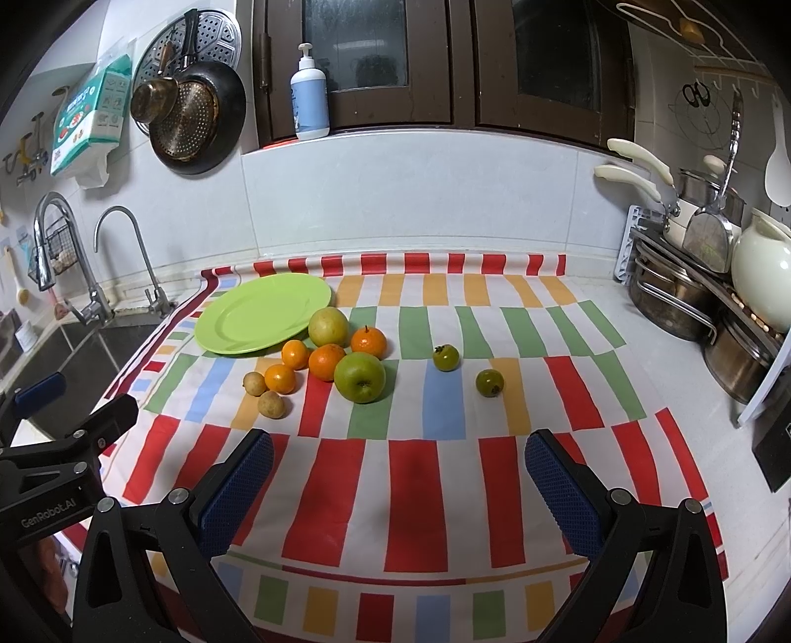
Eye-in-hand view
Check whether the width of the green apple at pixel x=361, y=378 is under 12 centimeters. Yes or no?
Yes.
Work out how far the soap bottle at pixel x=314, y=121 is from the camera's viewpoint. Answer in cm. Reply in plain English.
Maybe 39.4 centimeters.
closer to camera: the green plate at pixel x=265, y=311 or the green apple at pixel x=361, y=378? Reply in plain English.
The green apple, I think.
